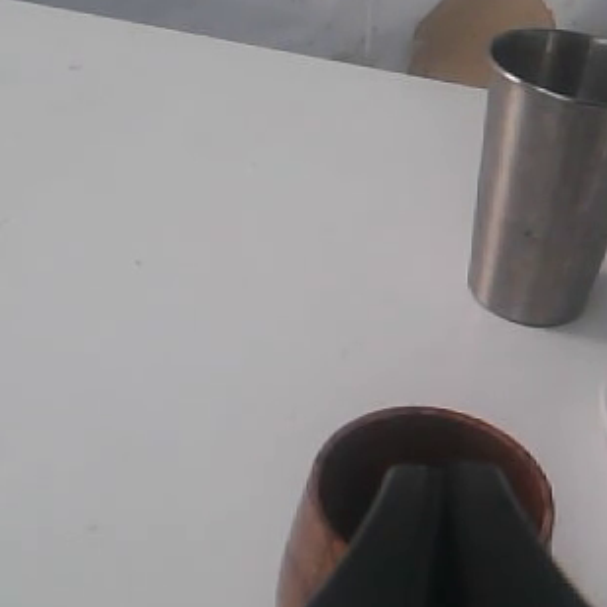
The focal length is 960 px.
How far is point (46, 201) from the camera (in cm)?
50.4
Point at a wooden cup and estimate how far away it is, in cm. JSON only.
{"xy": [352, 452], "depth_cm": 28.0}
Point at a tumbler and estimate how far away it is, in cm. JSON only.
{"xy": [564, 177], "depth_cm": 41.8}
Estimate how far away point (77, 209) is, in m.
0.502
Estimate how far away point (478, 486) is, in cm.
10.7
